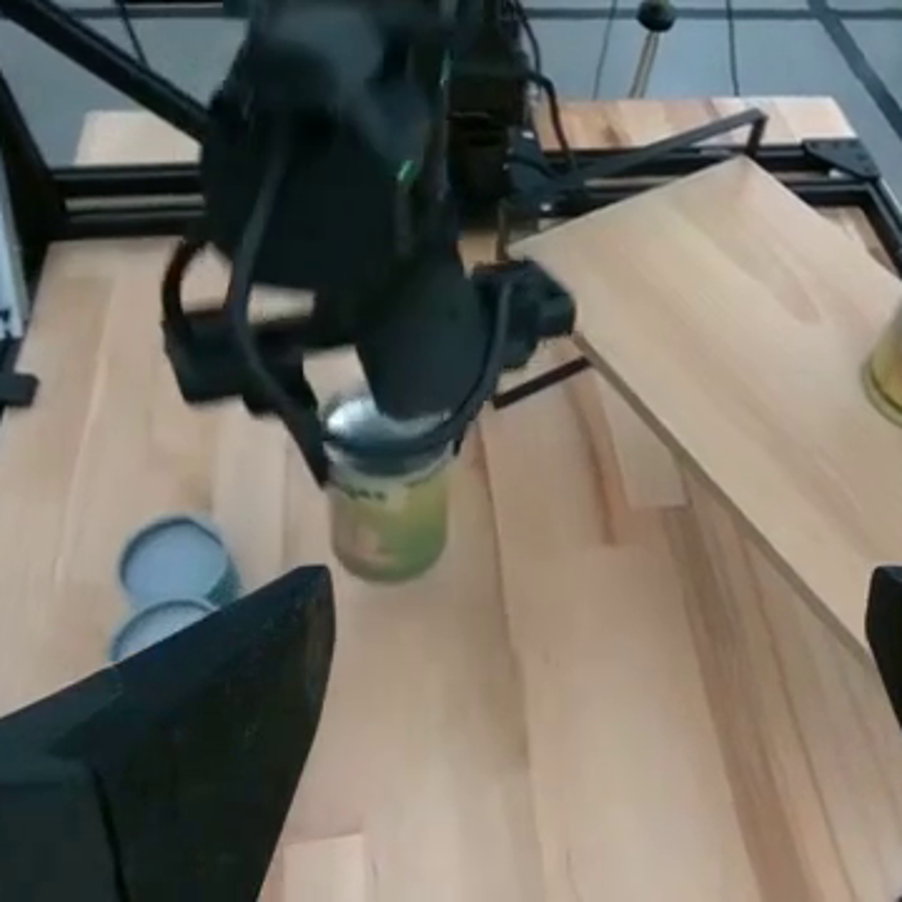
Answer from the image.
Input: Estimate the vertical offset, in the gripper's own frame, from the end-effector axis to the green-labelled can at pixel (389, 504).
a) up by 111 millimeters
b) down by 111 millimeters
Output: b) down by 111 millimeters
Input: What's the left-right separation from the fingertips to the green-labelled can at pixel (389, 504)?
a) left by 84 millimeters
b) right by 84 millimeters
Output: a) left by 84 millimeters
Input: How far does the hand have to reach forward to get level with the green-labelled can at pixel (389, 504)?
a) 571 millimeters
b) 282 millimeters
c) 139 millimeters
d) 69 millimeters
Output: b) 282 millimeters
